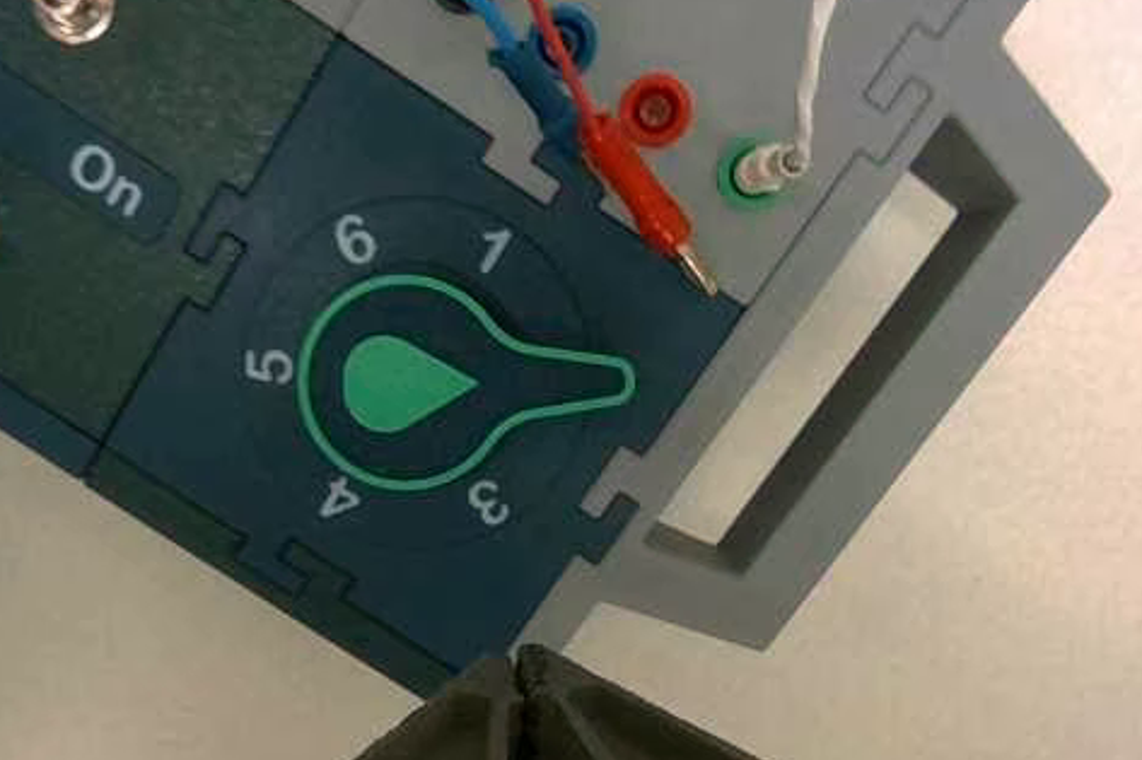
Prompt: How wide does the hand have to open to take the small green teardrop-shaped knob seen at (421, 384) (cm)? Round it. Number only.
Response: 2

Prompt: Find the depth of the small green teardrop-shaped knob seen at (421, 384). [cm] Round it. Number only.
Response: 20

